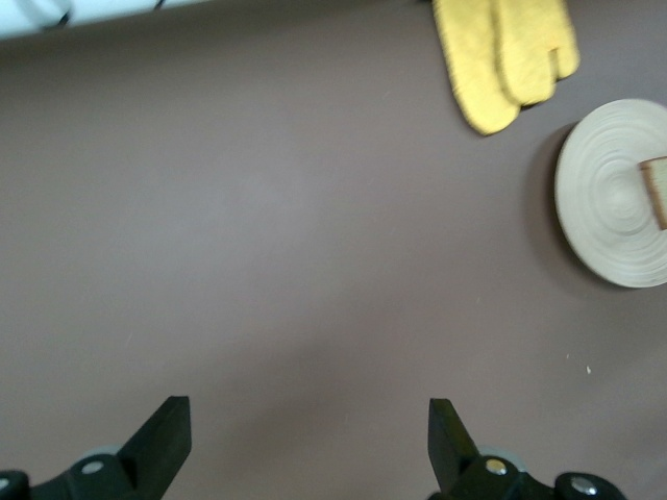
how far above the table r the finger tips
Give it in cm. 37.3 centimeters
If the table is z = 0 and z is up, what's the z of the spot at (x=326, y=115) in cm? 0.0 centimeters
